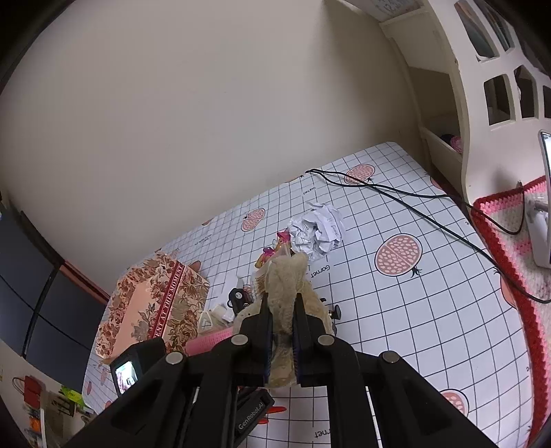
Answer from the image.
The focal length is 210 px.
Query: Is it the case that the spot at pixel column 319, row 325 lies farther from the camera than the beige plush seen at column 288, row 293?
1: Yes
2: No
Result: 2
Query: Does the spot at pixel column 140, row 347 lie farther from the camera than the spot at pixel column 164, row 216?
1: Yes
2: No
Result: 2
Query: Straight-line distance, the beige plush seen at column 288, row 293 to the spot at pixel column 319, row 325?
1: 2.7 cm
2: 4.2 cm
Result: 1
Query: What's the length of the vector from the spot at pixel column 221, row 200 to the spot at pixel column 277, row 184?
1: 72.0 cm
2: 35.9 cm
3: 17.9 cm
Result: 3
